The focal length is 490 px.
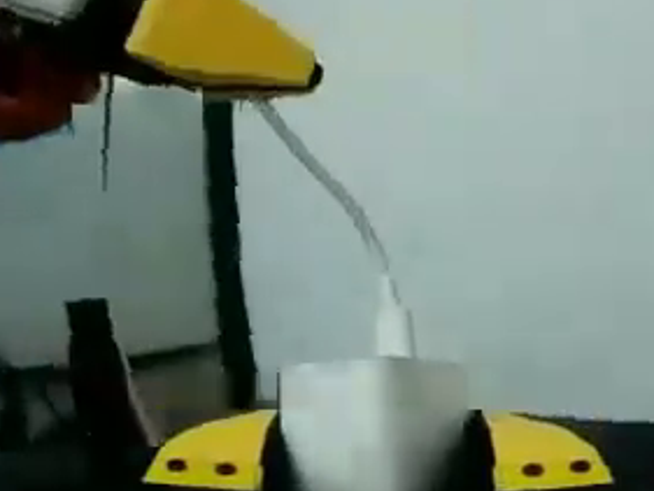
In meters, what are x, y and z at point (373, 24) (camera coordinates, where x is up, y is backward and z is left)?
(0.337, -0.696, -0.066)

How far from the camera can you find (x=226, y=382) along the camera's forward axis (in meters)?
1.009

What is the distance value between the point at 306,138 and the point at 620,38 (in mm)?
537

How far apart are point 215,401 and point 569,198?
0.799m

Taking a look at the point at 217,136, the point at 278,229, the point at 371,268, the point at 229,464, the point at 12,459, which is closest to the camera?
the point at 229,464

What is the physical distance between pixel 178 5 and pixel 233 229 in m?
0.917

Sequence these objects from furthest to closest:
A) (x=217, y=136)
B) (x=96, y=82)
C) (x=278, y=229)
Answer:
1. (x=217, y=136)
2. (x=278, y=229)
3. (x=96, y=82)

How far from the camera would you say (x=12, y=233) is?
74.6 cm

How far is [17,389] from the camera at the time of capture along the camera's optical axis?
0.731 meters

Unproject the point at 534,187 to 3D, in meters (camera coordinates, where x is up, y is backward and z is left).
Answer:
(0.065, -0.537, -0.242)

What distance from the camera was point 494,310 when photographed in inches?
23.40

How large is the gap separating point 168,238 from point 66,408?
0.396 meters

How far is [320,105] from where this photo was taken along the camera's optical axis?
801 mm

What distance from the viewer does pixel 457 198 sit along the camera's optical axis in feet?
2.037

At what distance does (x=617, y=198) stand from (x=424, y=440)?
47.8 centimetres

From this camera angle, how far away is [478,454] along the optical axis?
9.7cm

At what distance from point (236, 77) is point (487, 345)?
1.880 feet

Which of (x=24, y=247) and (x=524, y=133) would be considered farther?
(x=24, y=247)

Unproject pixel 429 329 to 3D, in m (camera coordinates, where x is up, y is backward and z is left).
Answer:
(-0.120, -0.677, -0.142)

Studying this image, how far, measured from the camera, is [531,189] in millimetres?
539

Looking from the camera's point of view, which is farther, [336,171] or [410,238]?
[336,171]

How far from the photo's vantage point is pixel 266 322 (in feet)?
3.184

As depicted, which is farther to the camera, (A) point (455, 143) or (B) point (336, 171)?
(B) point (336, 171)
